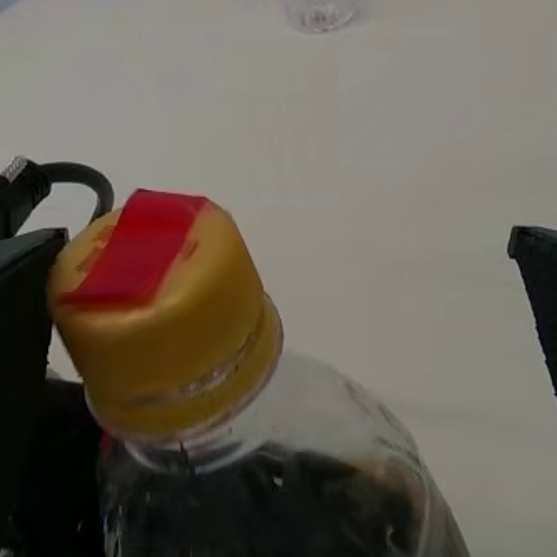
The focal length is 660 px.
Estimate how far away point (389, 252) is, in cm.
37.0
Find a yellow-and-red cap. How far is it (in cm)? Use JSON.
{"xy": [165, 309], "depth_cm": 8.1}
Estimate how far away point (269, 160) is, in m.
0.469
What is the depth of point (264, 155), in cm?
47.4
